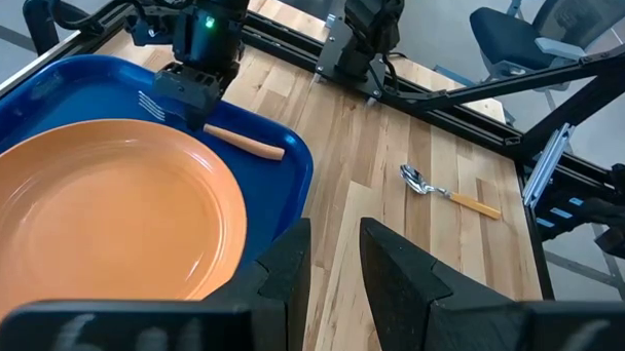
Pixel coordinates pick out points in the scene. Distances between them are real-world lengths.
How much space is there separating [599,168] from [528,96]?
6.062 ft

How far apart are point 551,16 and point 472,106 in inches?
74.86

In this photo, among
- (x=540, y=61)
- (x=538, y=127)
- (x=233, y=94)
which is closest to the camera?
(x=233, y=94)

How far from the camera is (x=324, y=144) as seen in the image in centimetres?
51.7

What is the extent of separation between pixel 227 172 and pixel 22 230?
0.20 metres

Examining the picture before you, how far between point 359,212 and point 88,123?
346mm

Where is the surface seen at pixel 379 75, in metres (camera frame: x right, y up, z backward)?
(0.125, 0.187, -0.621)

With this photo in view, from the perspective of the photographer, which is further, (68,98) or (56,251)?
(68,98)

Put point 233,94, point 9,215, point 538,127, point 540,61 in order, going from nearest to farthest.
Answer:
point 9,215
point 233,94
point 538,127
point 540,61

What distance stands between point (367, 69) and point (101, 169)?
44.5cm

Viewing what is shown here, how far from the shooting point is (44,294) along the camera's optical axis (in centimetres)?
28.6

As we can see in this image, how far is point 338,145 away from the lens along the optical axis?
20.71 inches

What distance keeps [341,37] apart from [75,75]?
1.493ft

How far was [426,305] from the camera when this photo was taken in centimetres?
6.0

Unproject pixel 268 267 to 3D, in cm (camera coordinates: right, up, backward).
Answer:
(-0.9, -2.0, -7.1)

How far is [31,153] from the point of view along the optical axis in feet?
1.08

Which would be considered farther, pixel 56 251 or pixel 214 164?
pixel 214 164

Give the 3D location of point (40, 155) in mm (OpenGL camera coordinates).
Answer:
(-280, 21, -336)

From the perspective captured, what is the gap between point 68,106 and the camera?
1.343 feet

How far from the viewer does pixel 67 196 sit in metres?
0.34

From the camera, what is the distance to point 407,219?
0.48 meters

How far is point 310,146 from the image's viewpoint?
0.51m

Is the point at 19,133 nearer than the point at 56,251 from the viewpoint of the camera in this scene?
No
